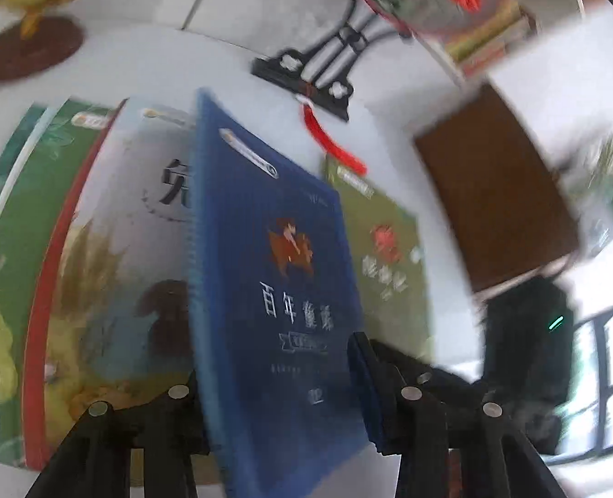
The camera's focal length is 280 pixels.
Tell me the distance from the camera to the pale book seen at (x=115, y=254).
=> ~4.4 inches
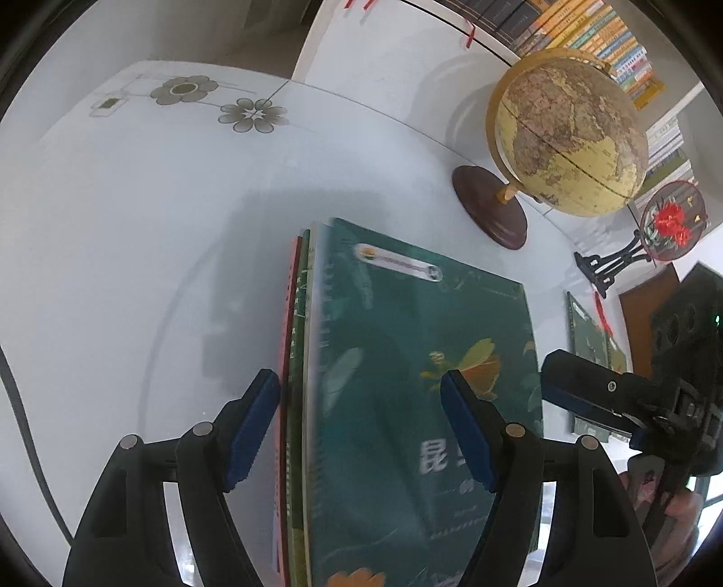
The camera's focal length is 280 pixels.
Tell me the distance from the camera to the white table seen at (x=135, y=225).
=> ~5.7 inches
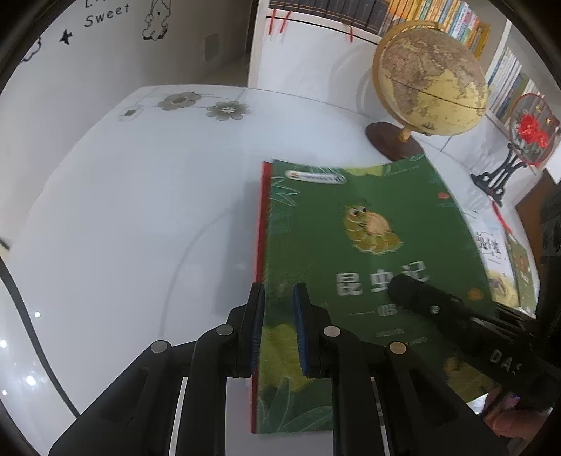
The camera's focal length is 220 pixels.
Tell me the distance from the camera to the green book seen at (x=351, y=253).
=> ~6.0 inches
